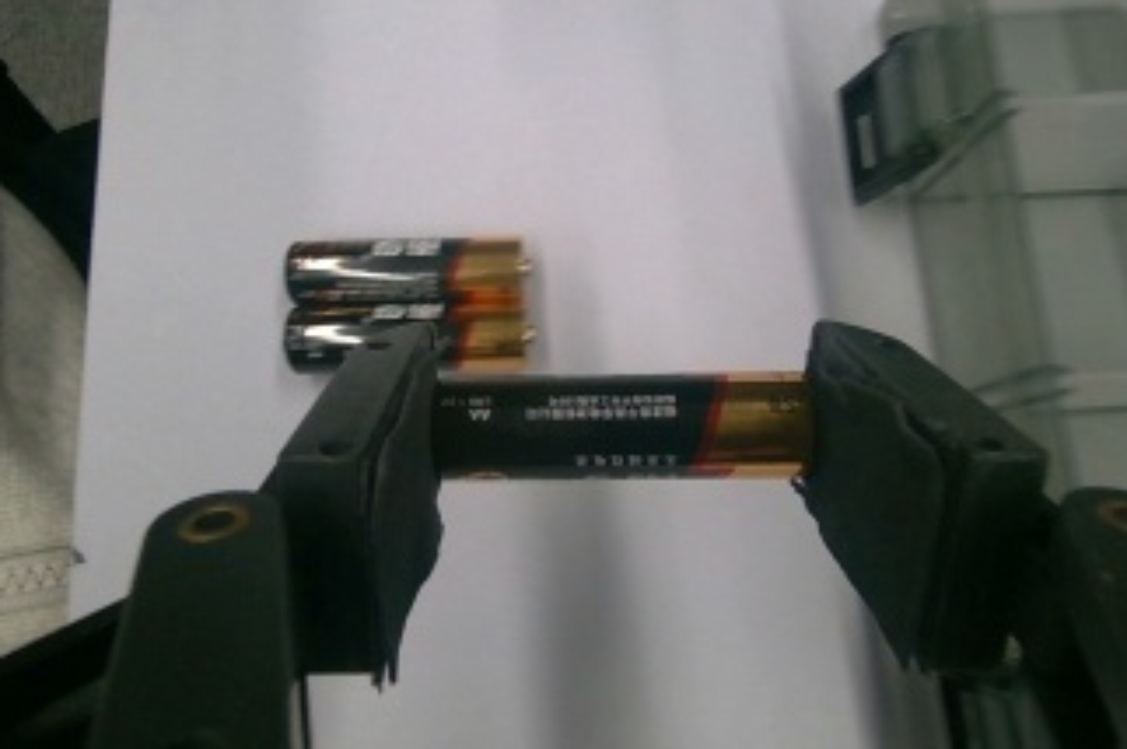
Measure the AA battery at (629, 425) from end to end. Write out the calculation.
Actual size ≈ 4.2 cm
Endpoints: (435, 425), (810, 425)
Size in the image = 810 - 435 = 375 px
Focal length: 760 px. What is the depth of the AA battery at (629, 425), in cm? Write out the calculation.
Distance from the camera = focal length · actual size / size in the image = 760 · 4.2 / 375 = 8.5 cm
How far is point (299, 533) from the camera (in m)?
0.065
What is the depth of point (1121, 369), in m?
0.161
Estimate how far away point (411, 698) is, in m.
0.149
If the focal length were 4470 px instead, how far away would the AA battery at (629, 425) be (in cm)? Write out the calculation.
Distance from the camera = focal length · actual size / size in the image = 4470 · 4.2 / 375 = 50.1 cm
